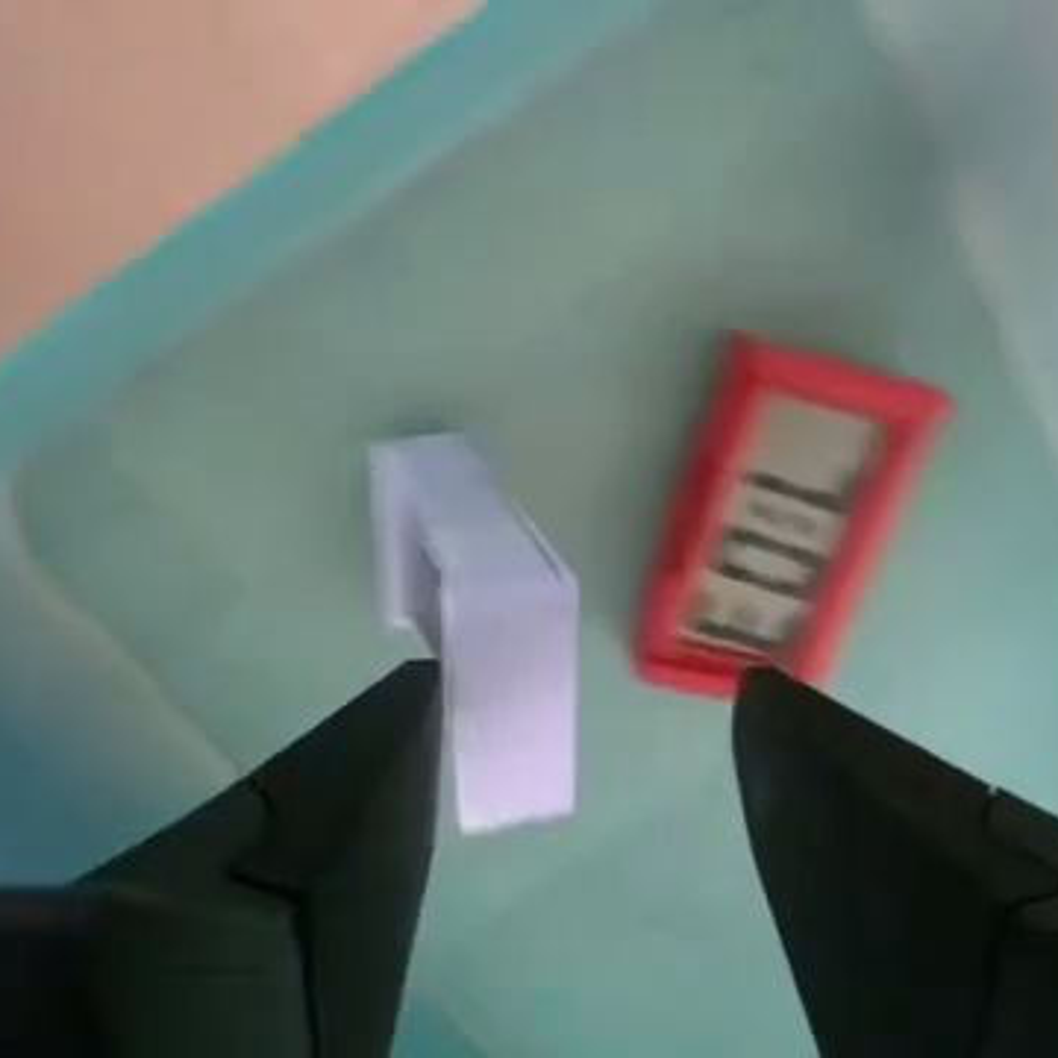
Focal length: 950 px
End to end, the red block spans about 6.4 cm.
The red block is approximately 3.8 cm in width.
